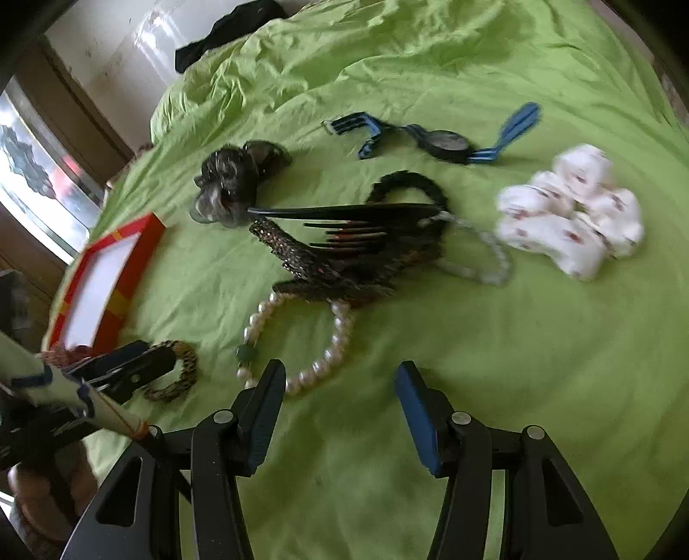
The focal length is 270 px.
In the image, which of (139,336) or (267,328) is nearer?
(267,328)

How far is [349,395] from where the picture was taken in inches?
4.66

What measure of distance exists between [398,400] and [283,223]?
0.144 m

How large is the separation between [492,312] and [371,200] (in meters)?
0.105

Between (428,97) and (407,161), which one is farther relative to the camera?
(428,97)

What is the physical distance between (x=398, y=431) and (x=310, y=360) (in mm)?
58

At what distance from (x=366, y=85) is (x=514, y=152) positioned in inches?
8.88

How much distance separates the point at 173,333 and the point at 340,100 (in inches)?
13.03

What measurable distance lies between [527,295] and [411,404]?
0.082 metres

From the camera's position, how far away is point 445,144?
175 mm

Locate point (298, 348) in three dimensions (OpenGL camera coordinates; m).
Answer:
(-0.023, -0.028, -0.139)

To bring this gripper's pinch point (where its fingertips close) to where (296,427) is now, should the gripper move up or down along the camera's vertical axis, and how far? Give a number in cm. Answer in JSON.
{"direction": "down", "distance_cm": 2.7}

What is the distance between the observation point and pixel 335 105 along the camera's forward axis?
278 mm

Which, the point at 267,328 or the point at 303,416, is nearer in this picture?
the point at 303,416

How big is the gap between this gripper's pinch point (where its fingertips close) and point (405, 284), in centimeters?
5.5

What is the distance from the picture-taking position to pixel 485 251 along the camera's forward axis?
130 mm

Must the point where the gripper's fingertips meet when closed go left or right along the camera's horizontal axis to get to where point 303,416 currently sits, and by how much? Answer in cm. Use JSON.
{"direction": "left", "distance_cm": 1.9}

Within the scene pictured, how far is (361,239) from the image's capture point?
0.118 meters

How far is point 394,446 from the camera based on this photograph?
9.9cm

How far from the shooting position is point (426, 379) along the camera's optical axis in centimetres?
11.0

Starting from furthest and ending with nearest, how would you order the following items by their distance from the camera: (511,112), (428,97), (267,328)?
(428,97) > (511,112) > (267,328)

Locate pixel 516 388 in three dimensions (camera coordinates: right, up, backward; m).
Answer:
(0.077, -0.040, -0.092)

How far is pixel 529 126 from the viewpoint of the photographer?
0.352ft

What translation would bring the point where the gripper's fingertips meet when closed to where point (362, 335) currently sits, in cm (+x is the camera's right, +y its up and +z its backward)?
(1.0, 1.7, -0.3)

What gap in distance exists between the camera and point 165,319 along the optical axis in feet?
0.611

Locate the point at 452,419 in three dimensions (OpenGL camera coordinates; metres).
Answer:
(0.036, -0.039, -0.072)

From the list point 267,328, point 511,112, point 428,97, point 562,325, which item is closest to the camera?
point 562,325
